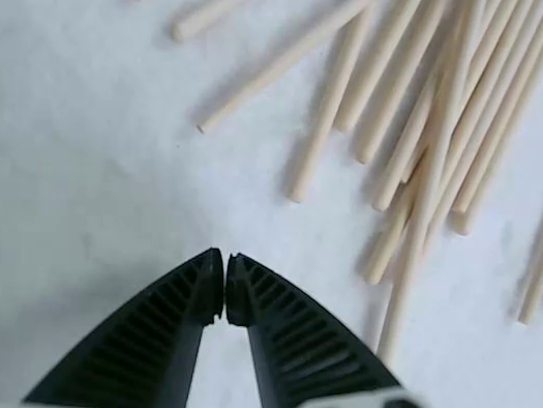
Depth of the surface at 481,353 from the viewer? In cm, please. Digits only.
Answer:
18.9
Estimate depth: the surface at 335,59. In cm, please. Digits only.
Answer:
16.2
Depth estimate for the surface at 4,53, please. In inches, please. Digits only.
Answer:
5.0
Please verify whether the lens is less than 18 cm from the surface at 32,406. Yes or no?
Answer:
Yes
